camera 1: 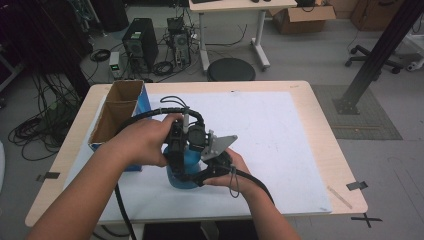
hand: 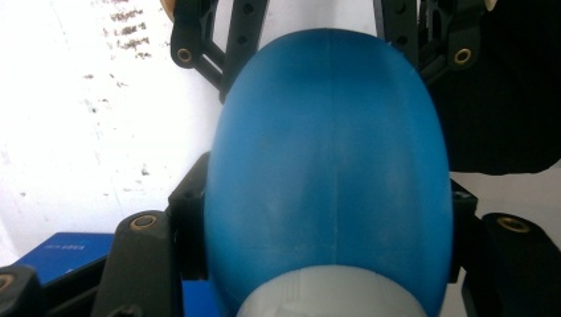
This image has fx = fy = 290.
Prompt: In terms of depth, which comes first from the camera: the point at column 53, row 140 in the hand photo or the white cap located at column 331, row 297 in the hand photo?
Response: the white cap located at column 331, row 297 in the hand photo

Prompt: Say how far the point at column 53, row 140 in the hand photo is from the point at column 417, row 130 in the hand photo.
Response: approx. 34.5 centimeters

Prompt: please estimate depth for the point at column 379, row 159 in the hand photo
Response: approx. 6.3 centimeters

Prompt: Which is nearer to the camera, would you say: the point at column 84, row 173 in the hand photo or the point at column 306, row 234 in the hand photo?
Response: the point at column 306, row 234 in the hand photo

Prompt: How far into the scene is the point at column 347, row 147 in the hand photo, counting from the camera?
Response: approx. 6.4 centimeters

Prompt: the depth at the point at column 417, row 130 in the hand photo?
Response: approx. 6.7 centimeters

